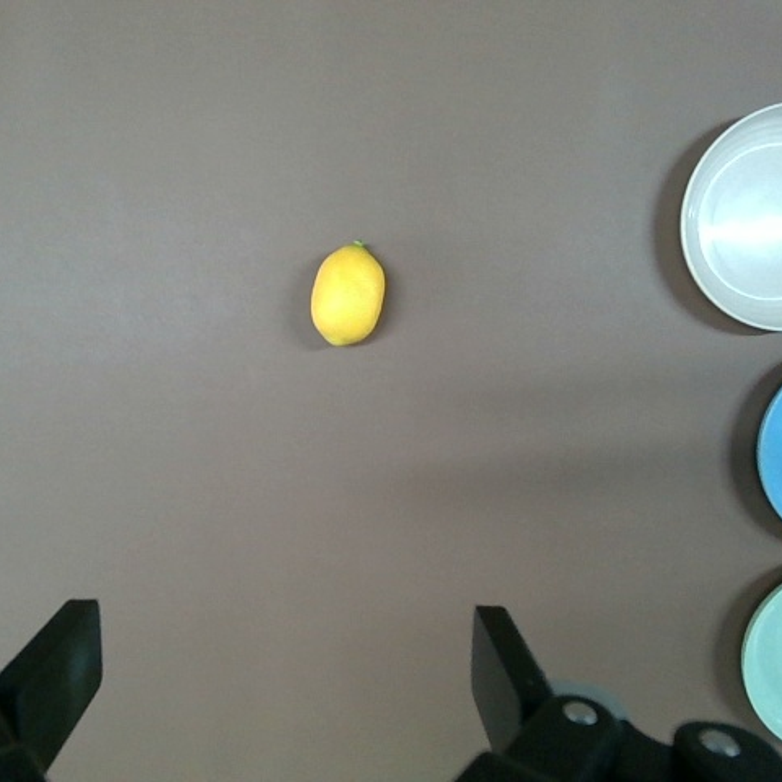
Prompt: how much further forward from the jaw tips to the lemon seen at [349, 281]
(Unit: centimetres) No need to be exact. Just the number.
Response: 37

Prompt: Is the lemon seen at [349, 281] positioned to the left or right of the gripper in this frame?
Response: right

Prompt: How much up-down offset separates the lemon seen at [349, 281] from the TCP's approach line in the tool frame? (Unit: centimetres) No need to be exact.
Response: 13 up

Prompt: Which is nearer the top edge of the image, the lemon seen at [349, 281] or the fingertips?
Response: the lemon seen at [349, 281]

